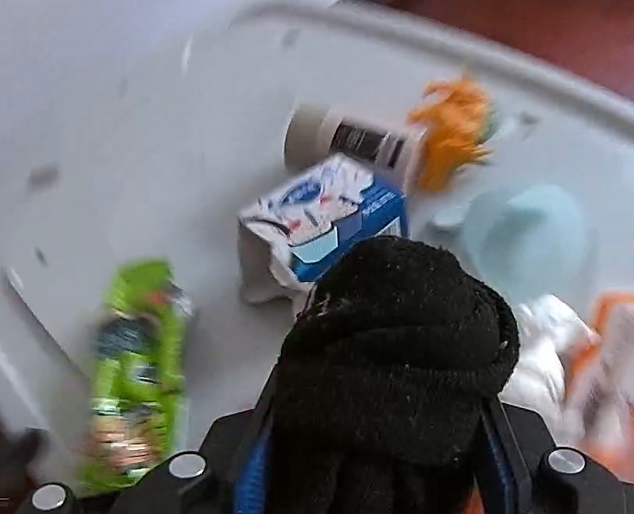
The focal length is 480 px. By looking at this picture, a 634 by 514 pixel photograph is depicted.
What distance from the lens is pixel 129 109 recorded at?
0.384 meters

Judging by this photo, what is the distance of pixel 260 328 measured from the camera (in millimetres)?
258

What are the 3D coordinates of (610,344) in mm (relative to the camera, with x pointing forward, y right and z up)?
(195, 139, -43)

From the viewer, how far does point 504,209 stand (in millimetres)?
279

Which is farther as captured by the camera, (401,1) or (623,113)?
(401,1)

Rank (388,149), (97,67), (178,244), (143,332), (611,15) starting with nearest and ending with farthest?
(143,332) < (388,149) < (178,244) < (97,67) < (611,15)

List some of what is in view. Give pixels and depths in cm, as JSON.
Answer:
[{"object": "rolled black sock", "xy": [375, 419], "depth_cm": 9.0}]

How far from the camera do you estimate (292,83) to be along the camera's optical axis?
0.376 meters

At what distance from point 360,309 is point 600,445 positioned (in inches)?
5.43

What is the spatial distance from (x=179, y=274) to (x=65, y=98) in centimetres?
49.0

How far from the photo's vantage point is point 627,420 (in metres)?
0.163

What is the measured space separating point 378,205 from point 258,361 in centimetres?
10.2

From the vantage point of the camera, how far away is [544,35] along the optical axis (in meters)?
1.043

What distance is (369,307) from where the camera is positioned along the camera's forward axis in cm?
10.1

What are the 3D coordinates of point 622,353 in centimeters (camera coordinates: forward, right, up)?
(18.3, 13.8, -4.5)

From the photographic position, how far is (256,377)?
24.3 centimetres

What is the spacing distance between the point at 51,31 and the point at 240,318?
53.7cm

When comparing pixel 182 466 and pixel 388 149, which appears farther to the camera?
pixel 388 149
